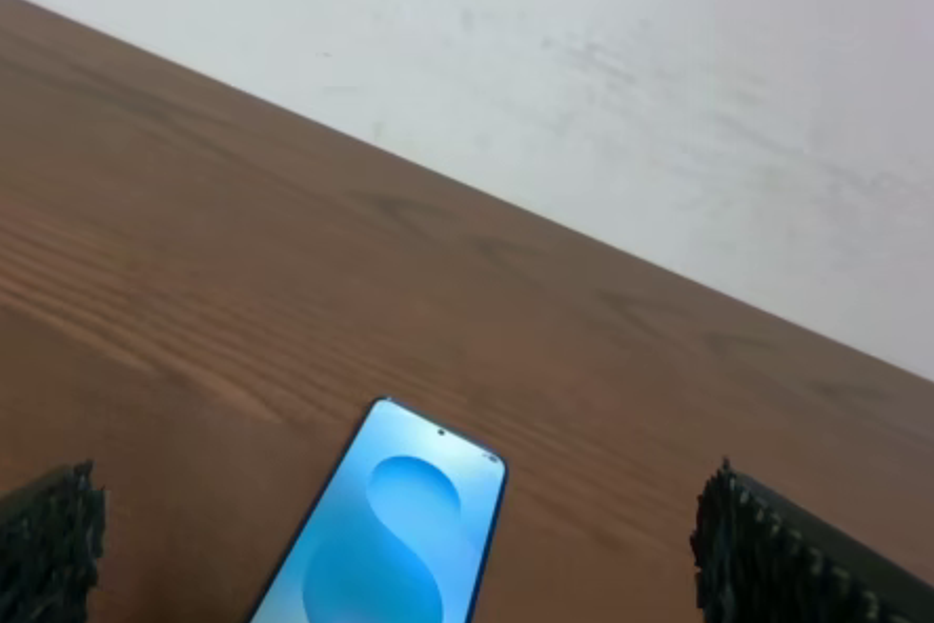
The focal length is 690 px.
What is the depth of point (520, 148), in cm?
59.7
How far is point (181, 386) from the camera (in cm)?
31.1
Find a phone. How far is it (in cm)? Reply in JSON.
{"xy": [373, 581], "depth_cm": 26.1}
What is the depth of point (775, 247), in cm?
61.6
